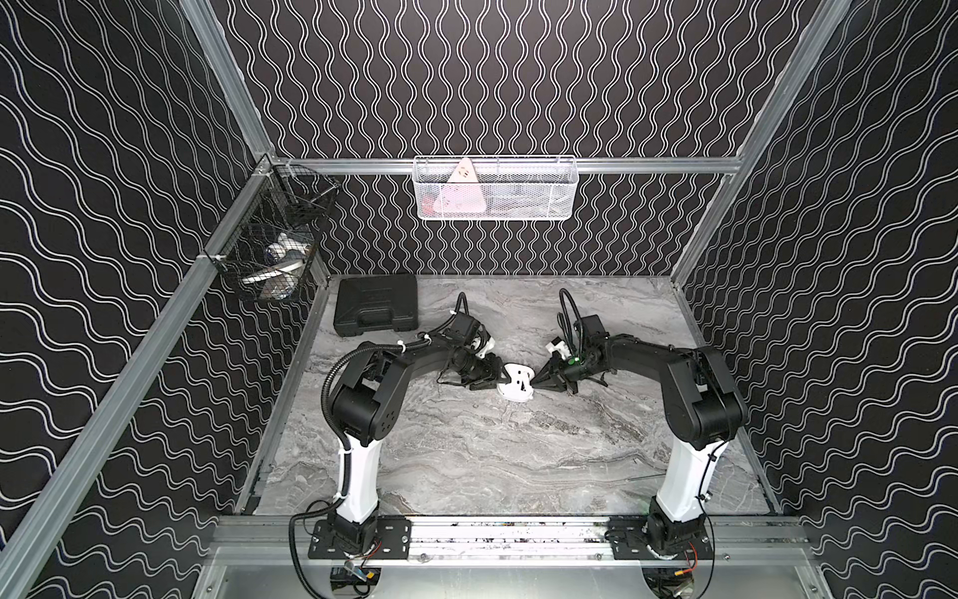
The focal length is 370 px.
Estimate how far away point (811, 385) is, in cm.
74.8
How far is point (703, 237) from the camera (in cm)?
111.1
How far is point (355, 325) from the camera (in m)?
1.047
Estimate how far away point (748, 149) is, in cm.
91.3
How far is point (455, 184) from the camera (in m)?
0.928
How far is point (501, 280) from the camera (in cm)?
123.2
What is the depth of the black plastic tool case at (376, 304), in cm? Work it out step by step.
Endpoints: (334, 307), (418, 302)
Physical size ≈ 24.1 cm
Size in pixels = √((418 - 334)² + (307 - 302)²) = 84 px
Depth = focal length · physical size / size in pixels = 370 · 24.1 / 84 = 106.2 cm
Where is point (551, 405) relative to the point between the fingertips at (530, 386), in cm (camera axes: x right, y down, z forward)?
5.5, 5.1, 1.4
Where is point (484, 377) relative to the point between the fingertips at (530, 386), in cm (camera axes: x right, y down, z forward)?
-11.6, -3.3, -6.5
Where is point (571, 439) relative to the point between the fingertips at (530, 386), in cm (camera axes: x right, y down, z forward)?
9.3, 12.0, -4.0
